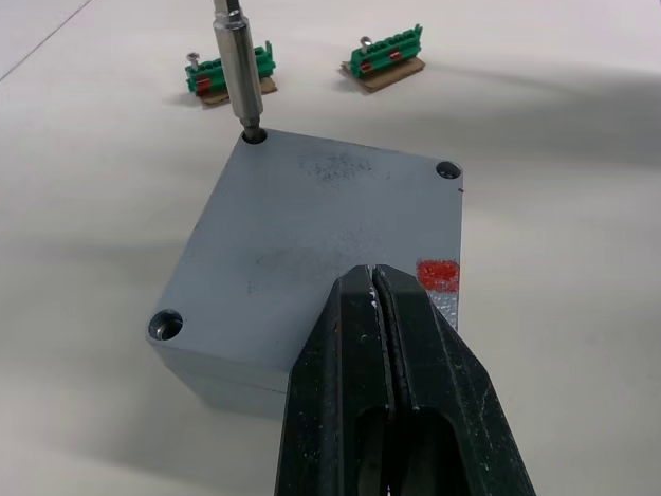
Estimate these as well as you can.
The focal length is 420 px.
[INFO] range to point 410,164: 0.129 metres
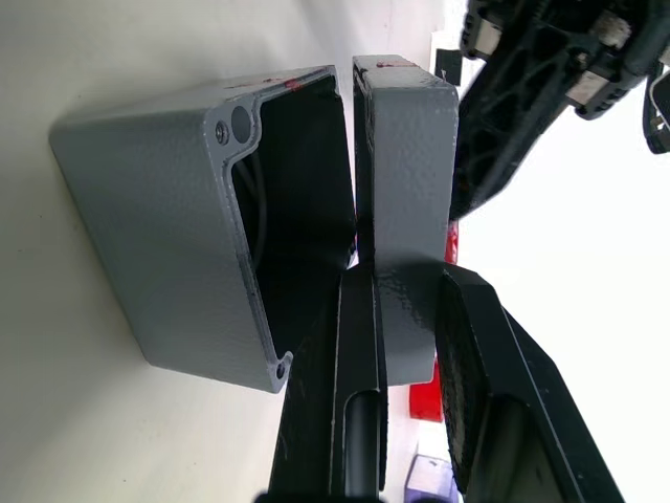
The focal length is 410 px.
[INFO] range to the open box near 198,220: 0.084 metres
